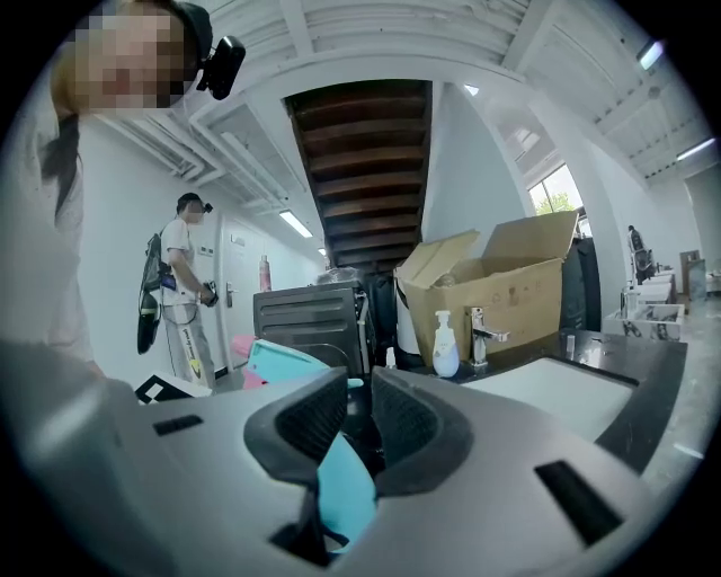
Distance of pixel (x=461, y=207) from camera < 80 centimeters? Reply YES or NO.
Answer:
NO
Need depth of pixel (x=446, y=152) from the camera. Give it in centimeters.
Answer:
approx. 122.4 centimeters
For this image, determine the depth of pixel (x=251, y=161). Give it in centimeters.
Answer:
approx. 132.8 centimeters
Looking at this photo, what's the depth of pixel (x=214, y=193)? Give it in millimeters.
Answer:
approx. 1586 millimeters
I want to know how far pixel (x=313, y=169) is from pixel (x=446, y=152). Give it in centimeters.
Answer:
approx. 126.5 centimeters
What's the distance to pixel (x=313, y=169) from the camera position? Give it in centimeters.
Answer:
approx. 142.8 centimeters
